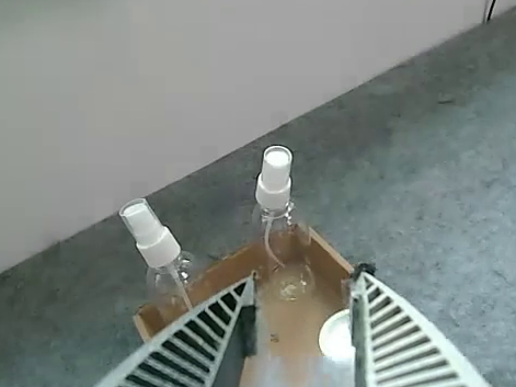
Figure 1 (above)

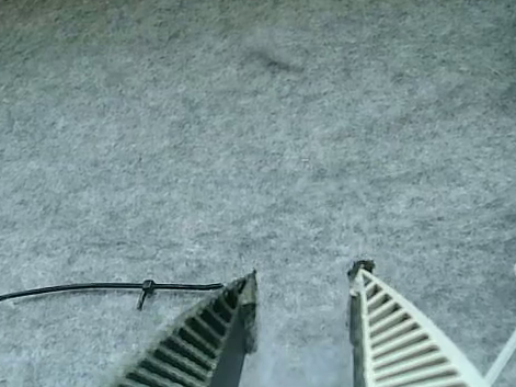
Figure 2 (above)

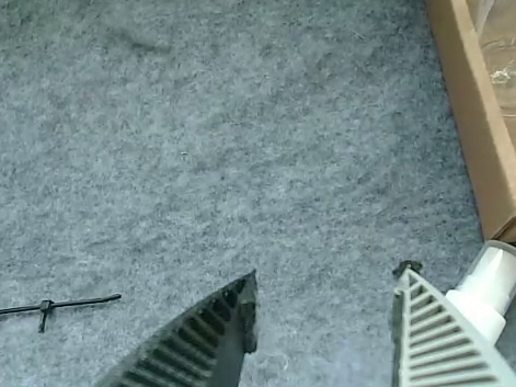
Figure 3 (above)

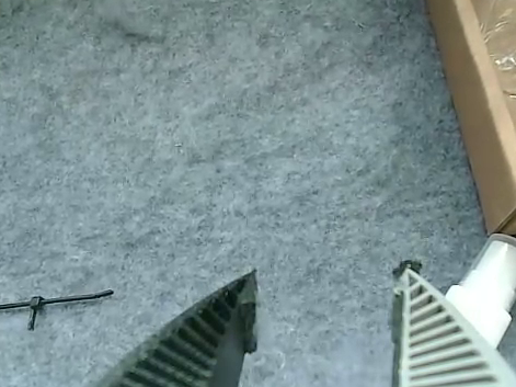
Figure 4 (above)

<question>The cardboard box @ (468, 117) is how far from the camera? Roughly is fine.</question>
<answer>approx. 7 in</answer>
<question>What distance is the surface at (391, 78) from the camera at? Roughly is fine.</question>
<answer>approx. 8 in</answer>
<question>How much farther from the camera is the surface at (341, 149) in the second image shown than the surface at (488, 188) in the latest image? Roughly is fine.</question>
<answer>2 in</answer>
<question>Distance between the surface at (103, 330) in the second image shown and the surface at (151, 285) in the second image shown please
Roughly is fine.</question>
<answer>approx. 1 in</answer>
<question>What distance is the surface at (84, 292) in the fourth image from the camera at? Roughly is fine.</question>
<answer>approx. 8 in</answer>
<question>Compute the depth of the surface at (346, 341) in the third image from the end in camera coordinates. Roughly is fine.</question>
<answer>approx. 7 in</answer>
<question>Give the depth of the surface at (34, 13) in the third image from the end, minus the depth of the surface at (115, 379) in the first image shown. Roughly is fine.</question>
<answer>10 in</answer>
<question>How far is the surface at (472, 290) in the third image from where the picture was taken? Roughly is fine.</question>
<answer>approx. 7 in</answer>
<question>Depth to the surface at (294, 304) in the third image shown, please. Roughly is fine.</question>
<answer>approx. 8 in</answer>
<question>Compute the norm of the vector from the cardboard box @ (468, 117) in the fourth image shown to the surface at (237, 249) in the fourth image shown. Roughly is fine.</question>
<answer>approx. 4 in</answer>
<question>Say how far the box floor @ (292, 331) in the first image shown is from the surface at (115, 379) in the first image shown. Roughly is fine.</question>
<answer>approx. 12 in</answer>
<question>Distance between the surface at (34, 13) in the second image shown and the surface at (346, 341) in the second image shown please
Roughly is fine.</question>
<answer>approx. 12 in</answer>
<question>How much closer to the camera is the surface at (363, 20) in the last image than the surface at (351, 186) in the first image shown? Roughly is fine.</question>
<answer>10 in</answer>
